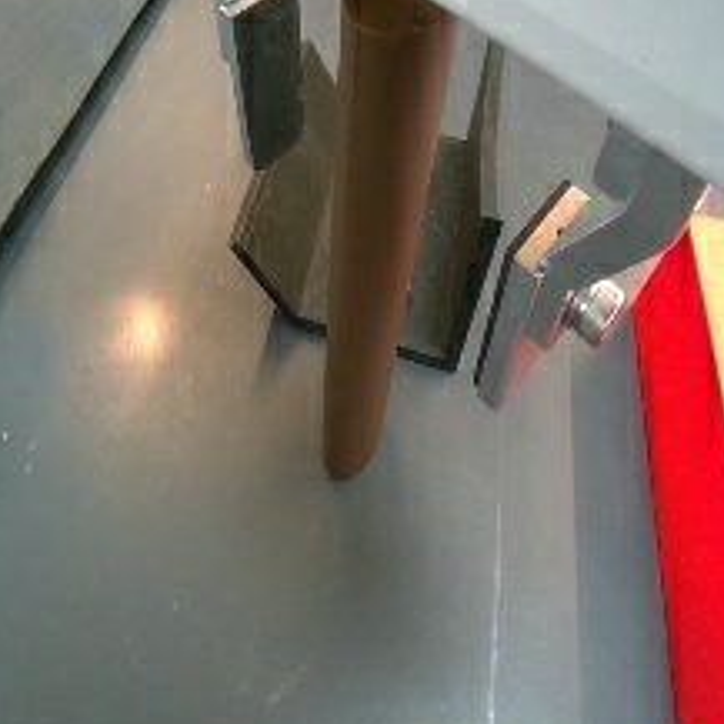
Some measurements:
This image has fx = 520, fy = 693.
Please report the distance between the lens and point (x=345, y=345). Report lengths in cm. It's roughly 16.2 centimeters from the lens.
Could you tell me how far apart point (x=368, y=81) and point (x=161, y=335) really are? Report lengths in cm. It's about 17.0 centimeters.
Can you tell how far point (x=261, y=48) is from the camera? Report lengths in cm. I'd estimate 13.3 centimeters.
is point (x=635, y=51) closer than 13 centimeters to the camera Yes.
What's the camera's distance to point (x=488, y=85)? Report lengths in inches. I'd say 9.5 inches.
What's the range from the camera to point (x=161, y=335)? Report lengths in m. About 0.240 meters from the camera.
